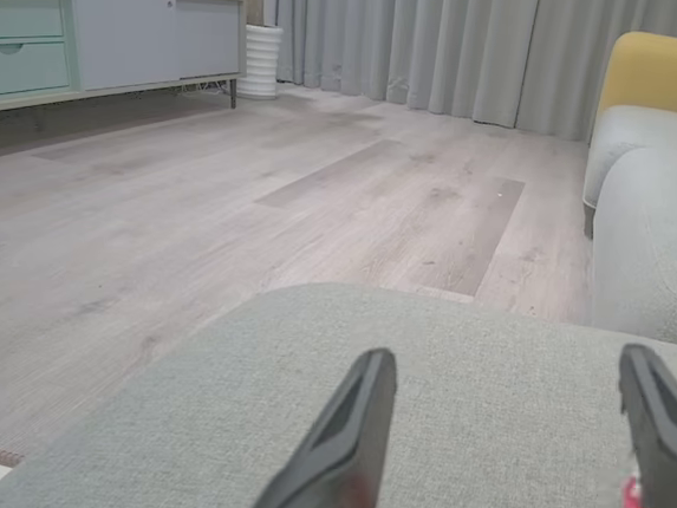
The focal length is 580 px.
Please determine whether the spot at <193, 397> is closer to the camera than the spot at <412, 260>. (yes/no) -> yes
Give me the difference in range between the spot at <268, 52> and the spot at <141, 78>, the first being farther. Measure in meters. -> The depth of the spot at <268, 52> exceeds that of the spot at <141, 78> by 0.92 m.
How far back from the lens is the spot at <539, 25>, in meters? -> The depth at the spot at <539, 25> is 3.55 m.
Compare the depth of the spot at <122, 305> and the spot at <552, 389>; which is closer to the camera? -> Between the spot at <122, 305> and the spot at <552, 389>, the one closer to the camera is the spot at <552, 389>.
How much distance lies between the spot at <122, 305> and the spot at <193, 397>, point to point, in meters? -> The estimated distance from the spot at <193, 397> to the spot at <122, 305> is 0.92 m.
